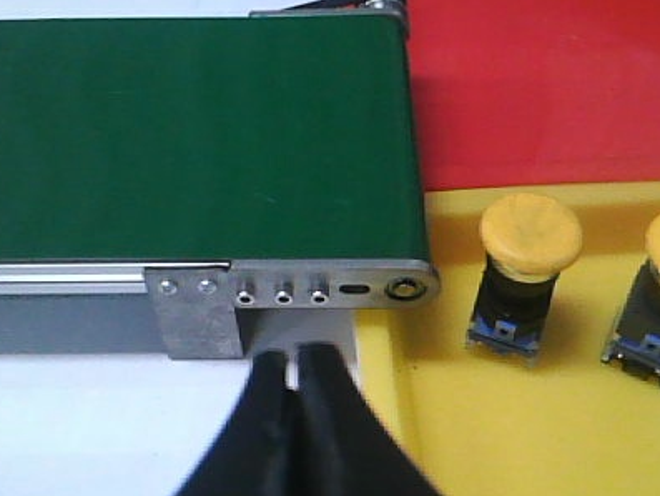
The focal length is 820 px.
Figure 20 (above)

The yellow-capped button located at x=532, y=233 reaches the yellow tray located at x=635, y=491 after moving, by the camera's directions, 4 centimetres right, 10 centimetres down and 1 centimetre forward.
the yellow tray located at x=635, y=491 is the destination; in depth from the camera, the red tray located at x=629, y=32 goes closer
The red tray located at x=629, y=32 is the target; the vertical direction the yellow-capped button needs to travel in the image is up.
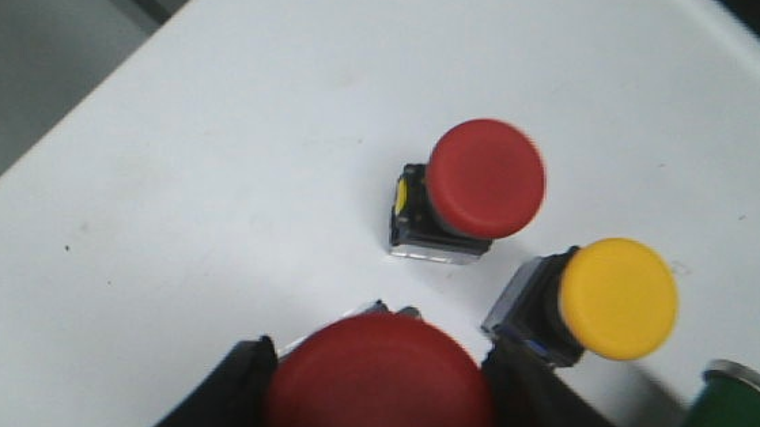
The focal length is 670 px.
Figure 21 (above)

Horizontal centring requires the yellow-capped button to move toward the left.
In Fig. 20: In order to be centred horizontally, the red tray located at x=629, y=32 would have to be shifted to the left.
